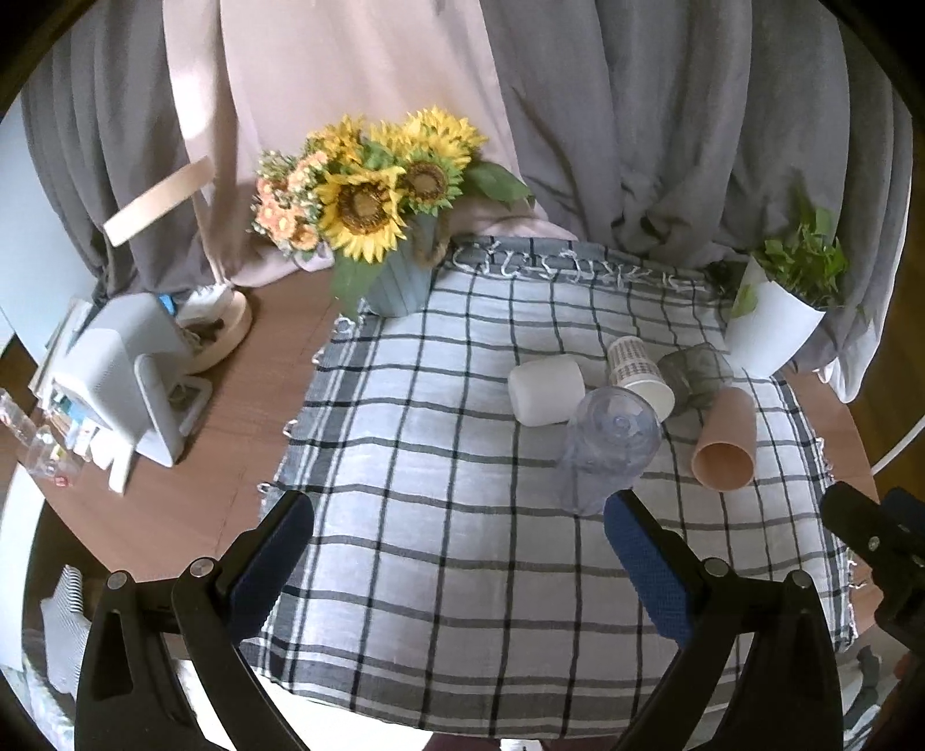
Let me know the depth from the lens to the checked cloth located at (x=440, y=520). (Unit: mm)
about 312 mm
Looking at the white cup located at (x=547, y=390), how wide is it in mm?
about 74 mm
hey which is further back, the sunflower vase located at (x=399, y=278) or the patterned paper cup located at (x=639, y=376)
the sunflower vase
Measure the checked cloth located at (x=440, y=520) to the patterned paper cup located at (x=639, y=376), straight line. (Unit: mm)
about 239 mm
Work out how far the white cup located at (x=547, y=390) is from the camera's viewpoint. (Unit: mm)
about 329 mm
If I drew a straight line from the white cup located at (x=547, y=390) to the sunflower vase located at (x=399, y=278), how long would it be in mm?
about 236 mm
